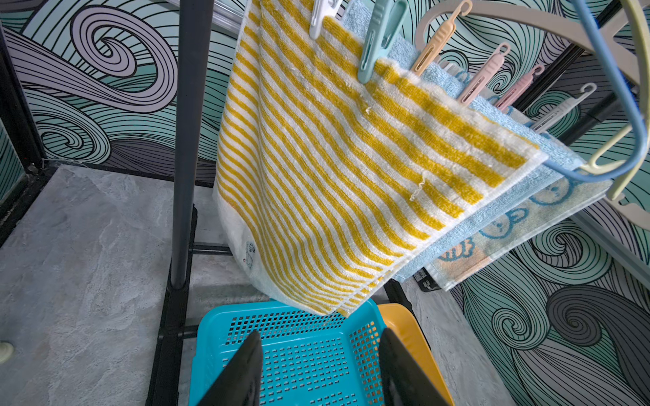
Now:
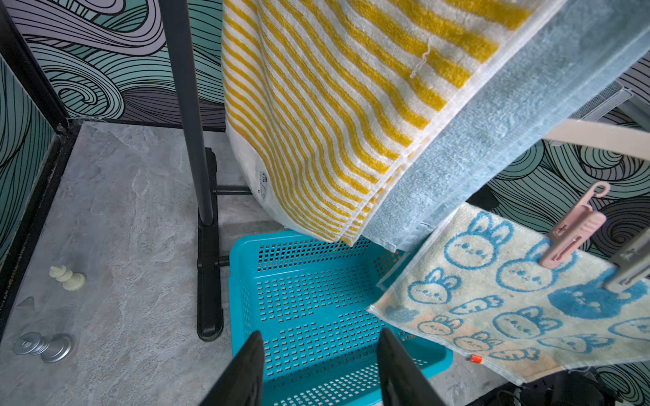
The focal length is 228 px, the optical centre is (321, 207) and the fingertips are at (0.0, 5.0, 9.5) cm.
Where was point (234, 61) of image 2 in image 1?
[231, 141]
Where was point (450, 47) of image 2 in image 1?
[442, 184]
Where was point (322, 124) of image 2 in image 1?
[318, 214]
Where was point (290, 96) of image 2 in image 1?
[285, 182]
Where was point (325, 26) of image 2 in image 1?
[327, 137]
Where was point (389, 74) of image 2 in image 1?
[387, 188]
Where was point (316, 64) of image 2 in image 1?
[316, 164]
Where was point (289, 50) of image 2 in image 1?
[288, 146]
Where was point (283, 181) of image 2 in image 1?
[275, 258]
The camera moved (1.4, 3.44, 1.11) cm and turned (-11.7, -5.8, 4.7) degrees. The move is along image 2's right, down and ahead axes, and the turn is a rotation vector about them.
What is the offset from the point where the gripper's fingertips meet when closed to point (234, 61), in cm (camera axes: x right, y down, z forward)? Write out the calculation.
Match in image 1: (231, 141)
Lens distortion: small, but non-square pixels can throw off triangulation
Depth ≈ 23.7 cm
Right of the camera ≈ -9.0 cm
Down from the camera ≈ -14.2 cm
Offset = (right, down, depth) − fingertips = (-9.0, -14.2, 23.7) − (0.0, 5.0, 9.5) = (-9.0, -19.2, 14.2) cm
Would closing now pinch that exact spot? no
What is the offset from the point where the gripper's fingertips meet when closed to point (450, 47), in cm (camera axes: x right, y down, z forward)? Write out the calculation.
Match in image 1: (442, 184)
Lens distortion: small, but non-square pixels can throw off triangulation
Depth ≈ 12.2 cm
Right of the camera ≈ 6.9 cm
Down from the camera ≈ -8.0 cm
Offset = (right, down, depth) − fingertips = (6.9, -8.0, 12.2) − (0.0, 5.0, 9.5) = (6.9, -13.0, 2.7) cm
Would closing now pinch that exact spot? no
